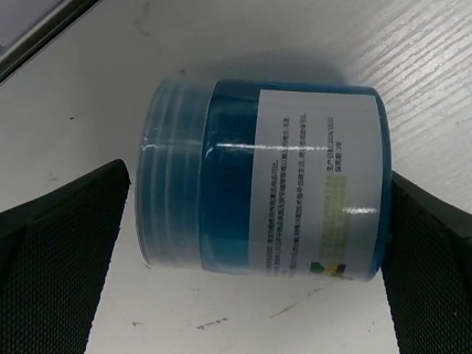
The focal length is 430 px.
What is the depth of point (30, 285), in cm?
8.9
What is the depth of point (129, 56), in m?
0.171
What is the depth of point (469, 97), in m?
0.168
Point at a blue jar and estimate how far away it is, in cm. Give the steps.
Location: (265, 177)
Edge pixels: (138, 171), (390, 184)
Span in pixels = √((390 − 138)² + (184 − 171)²) = 252 px
Physical span ≈ 6.9 cm
Depth = focal length × physical span ÷ span in pixels = 430 × 6.9 ÷ 252 = 11.8 cm
